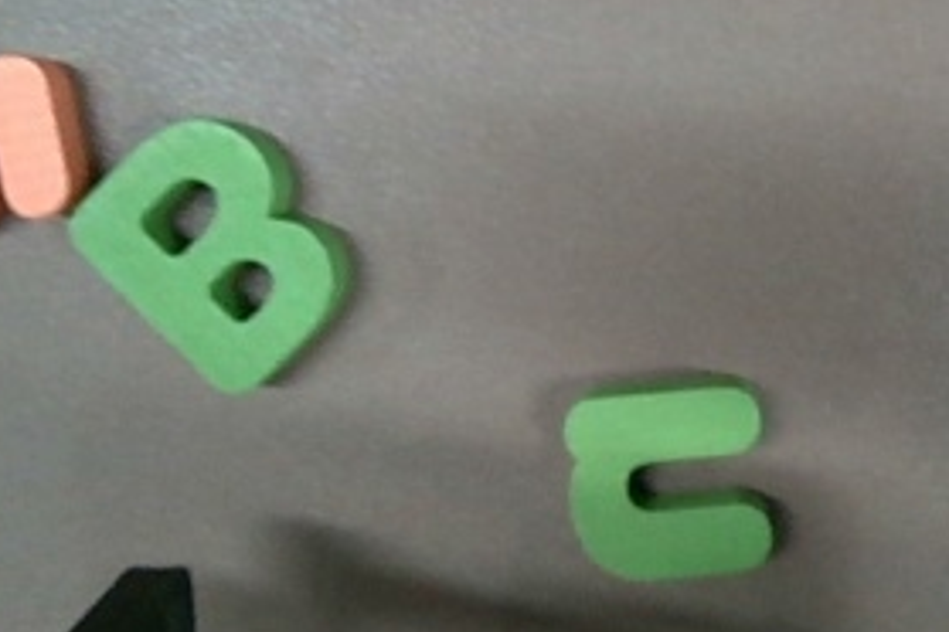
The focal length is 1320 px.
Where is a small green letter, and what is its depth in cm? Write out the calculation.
Pixel: (175, 280)
Edge pixels: (132, 152), (315, 335)
Size in pixels = sqrt((315 - 132)^2 + (335 - 152)^2) = 259 px
Physical size ≈ 3.2 cm
Distance = focal length * physical size / size in pixels = 1320 * 3.2 / 259 = 16.3 cm
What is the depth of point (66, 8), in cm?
16.9
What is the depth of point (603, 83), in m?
0.170
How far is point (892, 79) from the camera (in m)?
0.170
